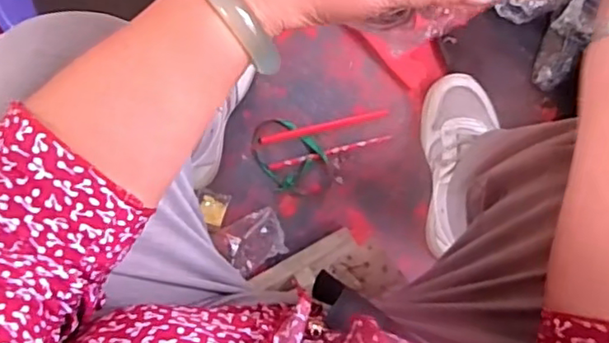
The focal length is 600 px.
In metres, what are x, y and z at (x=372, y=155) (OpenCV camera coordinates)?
(0.093, -0.023, 0.835)

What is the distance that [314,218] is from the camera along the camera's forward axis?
84.6 centimetres

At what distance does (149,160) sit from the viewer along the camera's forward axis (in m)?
0.306

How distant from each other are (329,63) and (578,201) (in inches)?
21.19

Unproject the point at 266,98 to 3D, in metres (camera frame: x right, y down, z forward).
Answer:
(-0.054, -0.102, 0.833)

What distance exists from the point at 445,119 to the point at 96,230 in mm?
559

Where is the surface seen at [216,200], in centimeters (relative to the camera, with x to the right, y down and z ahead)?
(-12.5, 4.1, 84.1)

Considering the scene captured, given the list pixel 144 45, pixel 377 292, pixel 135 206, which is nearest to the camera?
pixel 144 45

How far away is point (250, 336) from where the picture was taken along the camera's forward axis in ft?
1.055

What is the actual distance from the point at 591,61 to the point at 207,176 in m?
0.573

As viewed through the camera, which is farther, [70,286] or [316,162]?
[316,162]

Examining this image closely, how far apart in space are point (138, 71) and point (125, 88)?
0.011m

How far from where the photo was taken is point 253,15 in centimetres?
28.8

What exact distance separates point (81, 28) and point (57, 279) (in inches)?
6.31

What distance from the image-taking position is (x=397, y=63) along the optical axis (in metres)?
0.829

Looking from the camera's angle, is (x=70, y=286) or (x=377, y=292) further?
(x=377, y=292)

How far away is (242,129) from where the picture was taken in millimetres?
838

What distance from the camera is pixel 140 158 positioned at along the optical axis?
0.986 feet

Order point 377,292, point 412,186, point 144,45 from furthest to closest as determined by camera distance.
point 412,186, point 377,292, point 144,45

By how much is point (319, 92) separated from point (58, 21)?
1.658ft

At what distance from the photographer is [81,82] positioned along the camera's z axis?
29.0cm

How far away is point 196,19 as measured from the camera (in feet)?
0.938

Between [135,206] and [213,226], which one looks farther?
[213,226]
